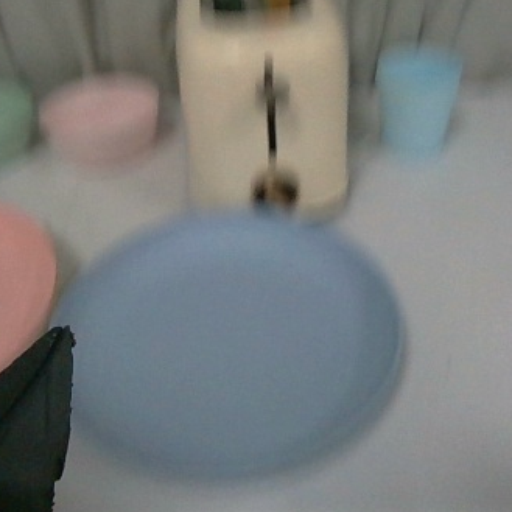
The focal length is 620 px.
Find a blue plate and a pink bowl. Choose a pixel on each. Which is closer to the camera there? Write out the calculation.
Blue plate: pixel (238, 347), depth ≈ 40.7 cm
Pink bowl: pixel (100, 136), depth ≈ 57.3 cm
Comparison: 40.7 < 57.3
Closer: blue plate
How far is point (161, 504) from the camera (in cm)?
33.0
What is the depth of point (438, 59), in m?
0.597
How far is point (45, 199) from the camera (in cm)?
56.4
